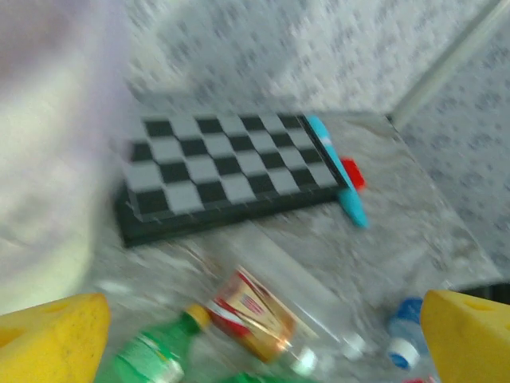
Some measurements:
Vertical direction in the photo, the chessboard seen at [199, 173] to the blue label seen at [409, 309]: down.
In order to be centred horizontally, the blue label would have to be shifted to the left.
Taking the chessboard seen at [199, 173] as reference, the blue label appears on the right side in the photo.
